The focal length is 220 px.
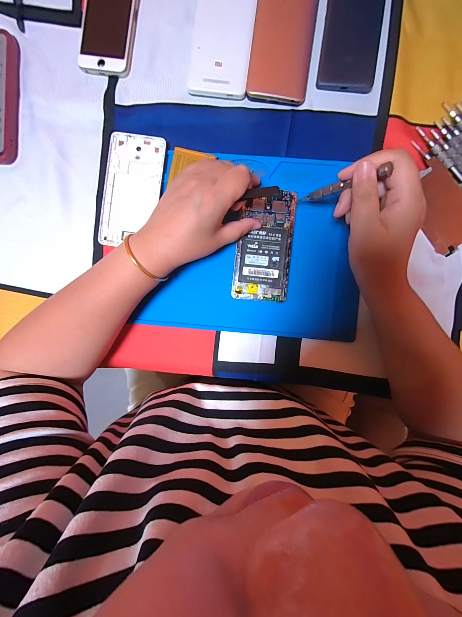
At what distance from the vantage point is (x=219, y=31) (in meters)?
0.269

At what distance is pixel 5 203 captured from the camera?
11.61 inches

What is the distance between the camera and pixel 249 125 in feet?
0.935

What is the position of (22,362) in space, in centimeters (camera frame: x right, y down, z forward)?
(-21.5, 5.5, 22.7)

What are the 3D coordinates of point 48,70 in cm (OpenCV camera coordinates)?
(-23.7, -30.8, 28.6)

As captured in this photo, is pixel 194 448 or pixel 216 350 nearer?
pixel 194 448

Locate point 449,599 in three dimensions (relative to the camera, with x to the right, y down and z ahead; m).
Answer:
(0.131, 0.174, 0.131)

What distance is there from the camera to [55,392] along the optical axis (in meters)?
0.235

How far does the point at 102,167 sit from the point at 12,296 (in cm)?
21.7

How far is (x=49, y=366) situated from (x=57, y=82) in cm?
36.1

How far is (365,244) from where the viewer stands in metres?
0.207

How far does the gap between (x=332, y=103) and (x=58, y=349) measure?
1.429 feet

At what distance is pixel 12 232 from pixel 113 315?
8.06 inches

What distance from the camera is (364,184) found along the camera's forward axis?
195 millimetres

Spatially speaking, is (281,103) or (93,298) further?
(281,103)

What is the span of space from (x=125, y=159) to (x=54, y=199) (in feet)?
0.359

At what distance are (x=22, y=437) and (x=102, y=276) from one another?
15.6cm

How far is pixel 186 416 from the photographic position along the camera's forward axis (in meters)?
0.256

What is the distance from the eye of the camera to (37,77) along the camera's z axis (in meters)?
0.287

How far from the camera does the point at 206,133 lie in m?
0.288

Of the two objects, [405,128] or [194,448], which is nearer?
[194,448]
